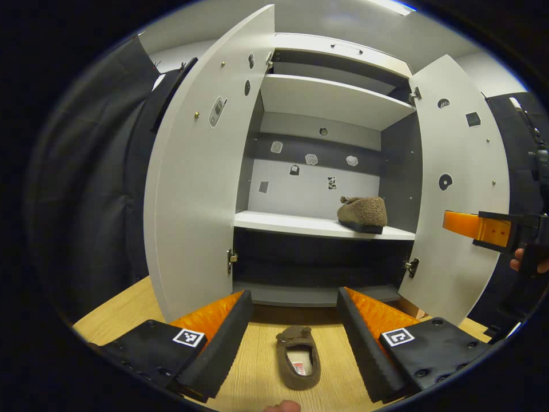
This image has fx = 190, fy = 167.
camera range to pixel 327,120:
26in
viewer distance to pixel 181,297:
6in
range offset pixel 286,185 behind pixel 430,181:
15in
pixel 273,187 vs pixel 234,312 nearer camera:
pixel 234,312
estimated depth of pixel 321,264:
25in
